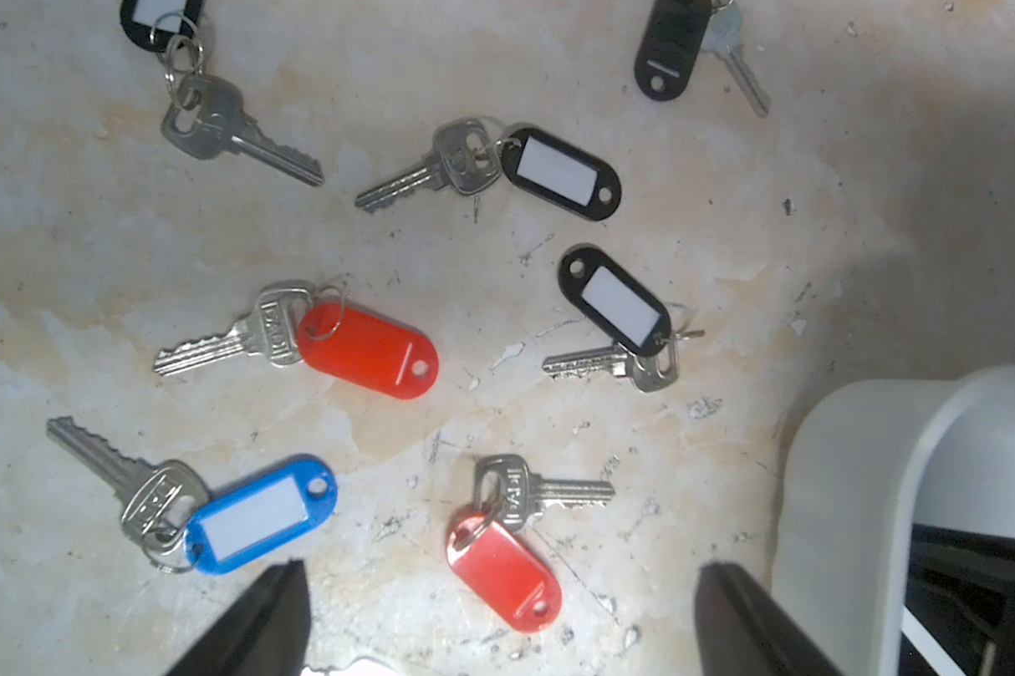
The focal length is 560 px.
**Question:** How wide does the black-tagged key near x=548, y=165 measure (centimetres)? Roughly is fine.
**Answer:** It measures about 2 cm.

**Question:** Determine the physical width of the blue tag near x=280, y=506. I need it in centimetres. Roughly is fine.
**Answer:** About 2 cm across.

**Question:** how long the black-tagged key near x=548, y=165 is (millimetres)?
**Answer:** That's around 50 mm.

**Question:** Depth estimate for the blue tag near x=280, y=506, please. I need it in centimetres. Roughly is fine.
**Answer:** Its depth is about 18 cm.

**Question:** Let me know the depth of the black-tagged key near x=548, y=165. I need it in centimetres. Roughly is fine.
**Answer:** 21 cm or so.

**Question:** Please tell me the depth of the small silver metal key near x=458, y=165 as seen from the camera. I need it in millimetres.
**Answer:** The camera is 203 mm from the small silver metal key near x=458, y=165.

